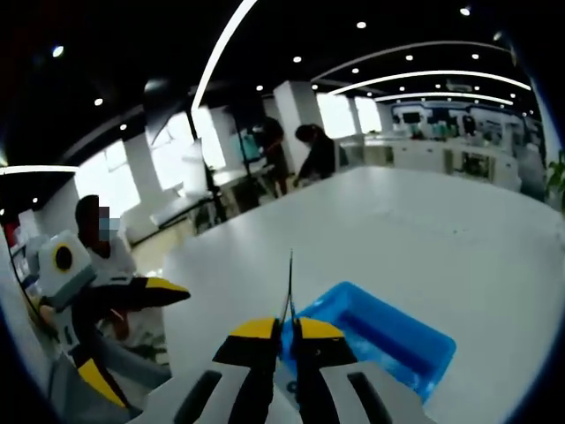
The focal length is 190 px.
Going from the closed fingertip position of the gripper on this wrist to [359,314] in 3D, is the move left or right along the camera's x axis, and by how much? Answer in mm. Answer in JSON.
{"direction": "right", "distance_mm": 95}

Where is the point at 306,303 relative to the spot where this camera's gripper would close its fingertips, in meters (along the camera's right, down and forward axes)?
(0.031, 0.059, 0.150)

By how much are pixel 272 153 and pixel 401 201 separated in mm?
1976

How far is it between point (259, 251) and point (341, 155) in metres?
1.480

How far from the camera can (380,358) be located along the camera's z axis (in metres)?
0.157

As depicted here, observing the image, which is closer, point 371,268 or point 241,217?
point 371,268

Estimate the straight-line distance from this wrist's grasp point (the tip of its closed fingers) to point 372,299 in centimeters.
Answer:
11.8

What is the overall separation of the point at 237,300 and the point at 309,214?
0.366m

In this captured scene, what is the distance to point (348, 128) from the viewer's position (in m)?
4.446

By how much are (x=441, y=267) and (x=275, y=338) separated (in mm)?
329

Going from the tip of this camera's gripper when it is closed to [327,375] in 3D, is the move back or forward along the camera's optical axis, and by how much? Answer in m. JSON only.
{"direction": "back", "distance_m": 0.078}

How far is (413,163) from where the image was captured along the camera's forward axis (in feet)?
6.290

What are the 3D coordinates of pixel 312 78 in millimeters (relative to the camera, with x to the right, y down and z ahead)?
(595, -3225, 3099)

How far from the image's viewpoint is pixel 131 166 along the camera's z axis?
2.663m

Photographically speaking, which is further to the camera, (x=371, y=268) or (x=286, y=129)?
(x=286, y=129)

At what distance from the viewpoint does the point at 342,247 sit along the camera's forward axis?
1.261 ft

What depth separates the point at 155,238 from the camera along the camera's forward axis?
322.1 cm

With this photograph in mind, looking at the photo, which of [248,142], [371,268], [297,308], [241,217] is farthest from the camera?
[248,142]

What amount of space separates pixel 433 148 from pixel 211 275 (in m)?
2.580

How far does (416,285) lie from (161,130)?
3.457 ft

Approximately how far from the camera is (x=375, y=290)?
0.848 ft

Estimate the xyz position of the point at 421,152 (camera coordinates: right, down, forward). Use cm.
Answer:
(171.7, -92.8, 174.8)

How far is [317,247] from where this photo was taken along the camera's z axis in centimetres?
41.0

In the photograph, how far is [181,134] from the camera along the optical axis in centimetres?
304.0

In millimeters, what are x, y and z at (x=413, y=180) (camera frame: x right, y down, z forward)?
(567, -201, 664)

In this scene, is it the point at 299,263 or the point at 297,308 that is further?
the point at 299,263

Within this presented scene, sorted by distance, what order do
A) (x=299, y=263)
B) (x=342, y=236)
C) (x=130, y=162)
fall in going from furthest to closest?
1. (x=130, y=162)
2. (x=342, y=236)
3. (x=299, y=263)
